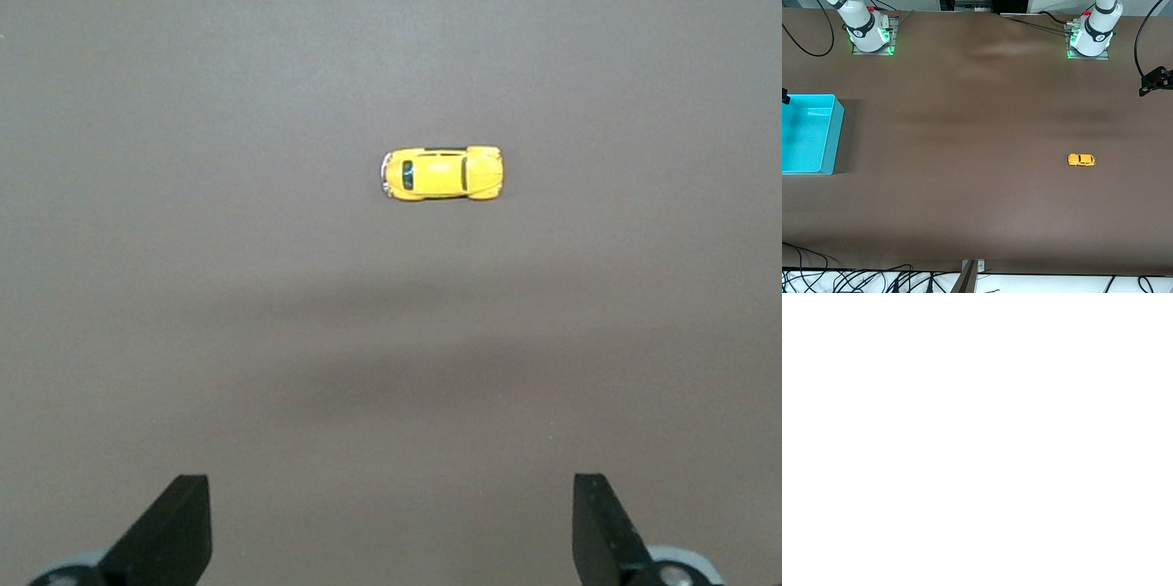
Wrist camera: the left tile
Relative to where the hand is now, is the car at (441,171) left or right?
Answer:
right
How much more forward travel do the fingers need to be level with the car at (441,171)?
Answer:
38.8 centimeters
